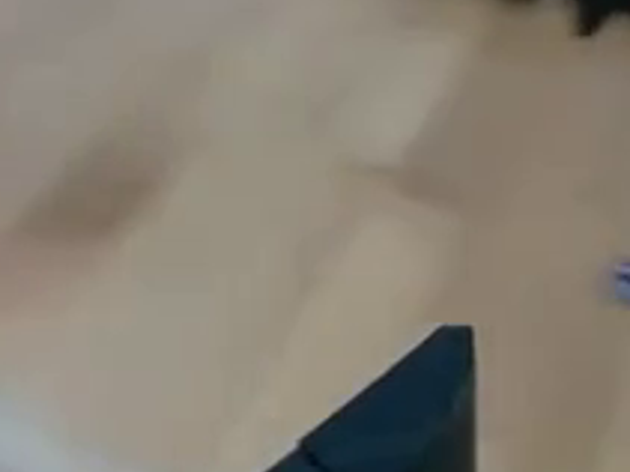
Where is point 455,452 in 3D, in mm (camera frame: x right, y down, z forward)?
(12, 19, 84)

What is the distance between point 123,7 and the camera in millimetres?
586

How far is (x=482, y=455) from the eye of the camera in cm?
40.1

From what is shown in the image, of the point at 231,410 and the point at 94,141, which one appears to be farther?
the point at 94,141

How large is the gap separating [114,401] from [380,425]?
1.155ft

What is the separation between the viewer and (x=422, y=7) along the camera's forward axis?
59.1 cm

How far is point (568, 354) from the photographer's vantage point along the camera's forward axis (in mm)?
431

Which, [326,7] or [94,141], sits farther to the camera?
[326,7]

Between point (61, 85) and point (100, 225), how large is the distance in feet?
0.338

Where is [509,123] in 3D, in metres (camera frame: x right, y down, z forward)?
(0.108, -0.062, 0.527)

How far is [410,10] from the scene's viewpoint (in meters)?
0.588

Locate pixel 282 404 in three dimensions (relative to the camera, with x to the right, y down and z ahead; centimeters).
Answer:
(-1.2, 7.0, 41.7)

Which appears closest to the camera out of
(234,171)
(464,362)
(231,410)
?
(464,362)

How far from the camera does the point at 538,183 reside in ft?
1.632

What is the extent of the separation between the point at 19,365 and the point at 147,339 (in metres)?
0.051

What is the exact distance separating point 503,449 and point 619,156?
0.193m

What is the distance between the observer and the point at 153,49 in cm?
56.0

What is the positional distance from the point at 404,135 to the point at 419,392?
0.440 metres

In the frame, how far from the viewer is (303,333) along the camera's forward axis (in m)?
0.439

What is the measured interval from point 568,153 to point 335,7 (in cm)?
17.3

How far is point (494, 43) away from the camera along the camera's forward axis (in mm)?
572

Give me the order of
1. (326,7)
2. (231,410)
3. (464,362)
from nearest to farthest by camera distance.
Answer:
(464,362)
(231,410)
(326,7)

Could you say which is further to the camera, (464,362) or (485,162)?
(485,162)
